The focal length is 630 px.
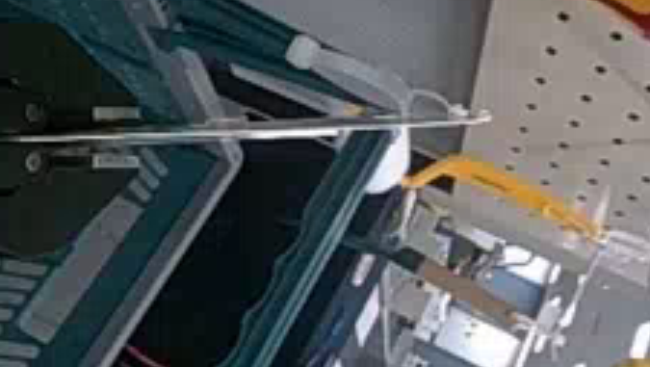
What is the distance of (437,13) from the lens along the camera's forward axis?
15.93 inches

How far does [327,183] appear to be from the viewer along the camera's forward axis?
214 mm

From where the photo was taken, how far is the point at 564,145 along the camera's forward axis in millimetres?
410

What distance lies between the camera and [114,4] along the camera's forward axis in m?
0.274

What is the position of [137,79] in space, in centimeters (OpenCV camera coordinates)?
(-9.9, -5.6, 34.4)

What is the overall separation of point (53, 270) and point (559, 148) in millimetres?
321

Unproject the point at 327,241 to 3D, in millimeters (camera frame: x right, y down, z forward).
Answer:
(2, 19, 211)

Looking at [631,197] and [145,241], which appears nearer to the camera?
[145,241]

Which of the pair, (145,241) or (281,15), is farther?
(281,15)

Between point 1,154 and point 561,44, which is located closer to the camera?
point 1,154

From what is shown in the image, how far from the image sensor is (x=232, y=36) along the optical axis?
263mm

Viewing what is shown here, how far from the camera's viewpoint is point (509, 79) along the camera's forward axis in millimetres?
378

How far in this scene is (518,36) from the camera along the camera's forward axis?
341 mm

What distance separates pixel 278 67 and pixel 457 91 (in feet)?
0.809

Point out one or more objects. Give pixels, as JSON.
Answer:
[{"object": "crate", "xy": [10, 296]}]

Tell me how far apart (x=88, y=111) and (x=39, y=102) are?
0.047 feet

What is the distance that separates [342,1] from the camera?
0.451 metres

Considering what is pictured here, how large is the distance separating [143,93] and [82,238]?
0.091 metres
